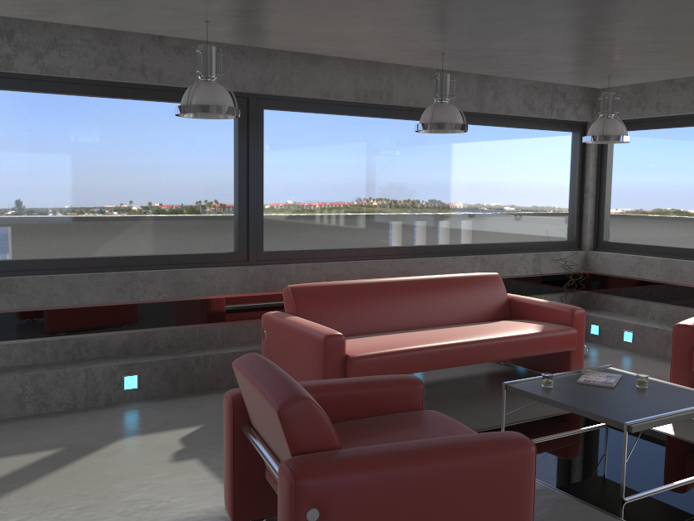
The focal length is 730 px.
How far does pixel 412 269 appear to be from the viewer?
7319 mm

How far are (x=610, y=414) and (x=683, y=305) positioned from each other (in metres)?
4.02

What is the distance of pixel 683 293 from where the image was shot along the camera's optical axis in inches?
297

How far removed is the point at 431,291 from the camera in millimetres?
6421

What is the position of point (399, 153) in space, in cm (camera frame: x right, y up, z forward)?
(52, 106, 730)

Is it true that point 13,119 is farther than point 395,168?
No

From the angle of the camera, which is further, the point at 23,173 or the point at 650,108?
the point at 650,108

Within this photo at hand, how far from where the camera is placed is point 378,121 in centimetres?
714

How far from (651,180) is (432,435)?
5.74 m

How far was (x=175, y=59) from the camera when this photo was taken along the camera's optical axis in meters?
5.91

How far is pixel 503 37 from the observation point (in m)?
4.77

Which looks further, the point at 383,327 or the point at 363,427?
the point at 383,327

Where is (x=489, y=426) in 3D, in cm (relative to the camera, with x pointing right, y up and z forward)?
(100, -117, 516)

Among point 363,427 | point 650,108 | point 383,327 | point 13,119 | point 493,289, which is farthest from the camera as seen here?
point 650,108

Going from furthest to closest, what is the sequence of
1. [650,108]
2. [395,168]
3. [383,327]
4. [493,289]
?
[650,108] → [395,168] → [493,289] → [383,327]

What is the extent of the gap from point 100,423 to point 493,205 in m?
4.73

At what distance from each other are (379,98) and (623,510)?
171 inches

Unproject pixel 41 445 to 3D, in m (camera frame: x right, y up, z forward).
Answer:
(-1.94, -1.18, 4.67)

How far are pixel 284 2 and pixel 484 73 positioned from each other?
2.73 m

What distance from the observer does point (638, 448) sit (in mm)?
4776

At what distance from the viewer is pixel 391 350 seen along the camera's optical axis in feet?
17.1

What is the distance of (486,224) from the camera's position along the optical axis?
797 centimetres

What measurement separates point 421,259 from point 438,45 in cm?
276
